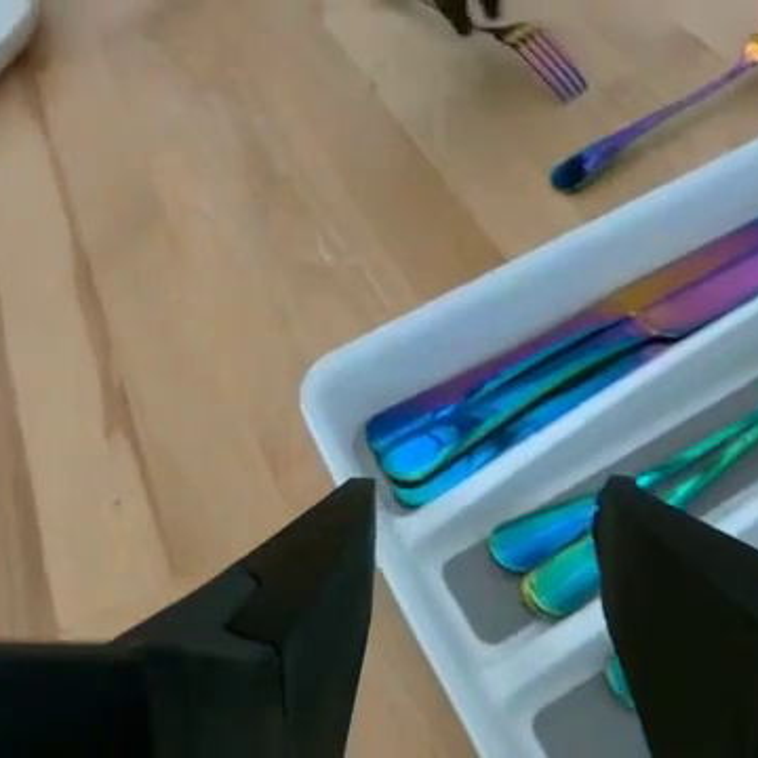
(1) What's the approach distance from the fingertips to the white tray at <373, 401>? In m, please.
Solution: ~0.150 metres
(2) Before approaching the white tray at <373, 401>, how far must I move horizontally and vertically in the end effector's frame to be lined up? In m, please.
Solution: left: 0.030 metres, down: 0.044 metres
